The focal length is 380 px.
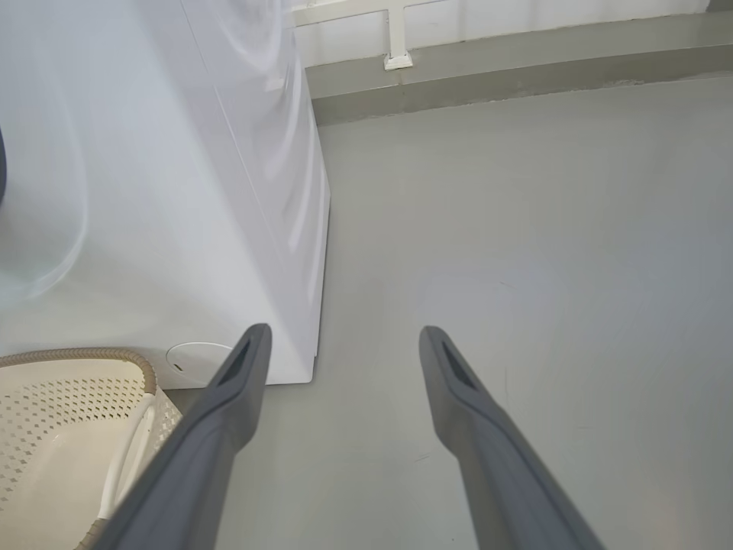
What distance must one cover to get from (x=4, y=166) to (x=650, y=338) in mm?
677

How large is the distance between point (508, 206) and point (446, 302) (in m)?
0.237

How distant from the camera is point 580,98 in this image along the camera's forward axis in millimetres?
882

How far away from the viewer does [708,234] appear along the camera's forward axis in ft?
1.889

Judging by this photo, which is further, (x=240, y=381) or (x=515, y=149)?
(x=515, y=149)

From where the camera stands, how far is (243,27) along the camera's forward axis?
0.299 meters

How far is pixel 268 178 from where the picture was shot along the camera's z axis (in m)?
0.348

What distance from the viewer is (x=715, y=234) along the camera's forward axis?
574mm

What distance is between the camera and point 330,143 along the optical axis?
913 millimetres

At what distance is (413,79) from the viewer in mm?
886

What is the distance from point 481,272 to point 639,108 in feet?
1.956

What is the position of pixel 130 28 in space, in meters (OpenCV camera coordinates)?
(-0.122, -0.128, 0.180)

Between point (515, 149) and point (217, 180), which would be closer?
point (217, 180)

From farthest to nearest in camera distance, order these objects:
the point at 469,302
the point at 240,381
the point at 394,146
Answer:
the point at 394,146, the point at 469,302, the point at 240,381

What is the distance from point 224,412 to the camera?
0.070 meters

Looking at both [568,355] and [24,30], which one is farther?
[568,355]

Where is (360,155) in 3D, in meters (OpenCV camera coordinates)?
(-0.013, -0.271, 0.853)

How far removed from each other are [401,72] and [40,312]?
0.876 metres

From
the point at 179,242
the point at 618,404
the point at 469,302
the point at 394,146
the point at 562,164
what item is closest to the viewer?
the point at 179,242

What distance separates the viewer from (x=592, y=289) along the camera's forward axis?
1.764 ft

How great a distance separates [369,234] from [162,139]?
46.4 centimetres

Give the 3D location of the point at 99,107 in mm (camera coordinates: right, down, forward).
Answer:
(-159, -100, 207)

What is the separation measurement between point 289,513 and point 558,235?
54.5 cm
